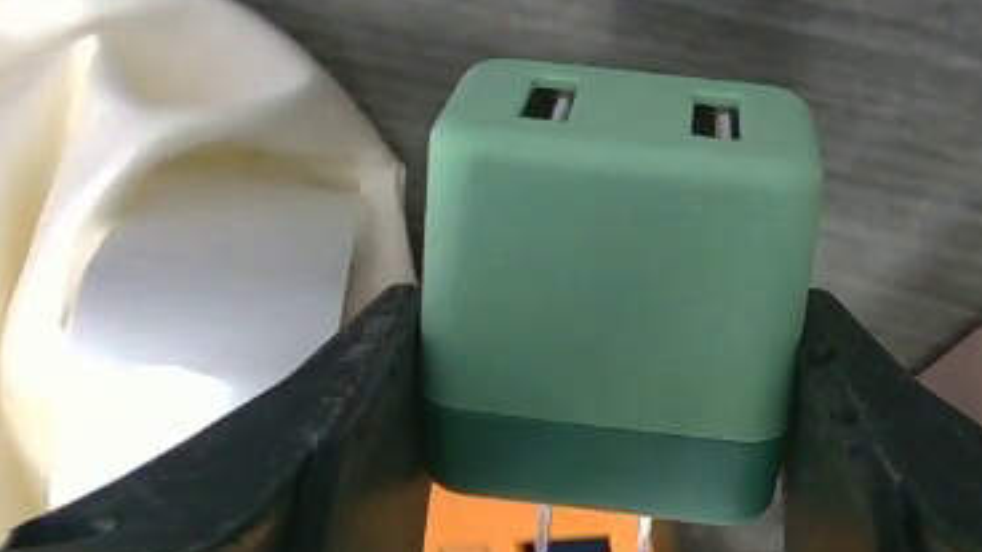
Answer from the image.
the green USB charger at (620,182) depth estimate - 11.2cm
the green USB charger at (620,182) - width - 3.9cm
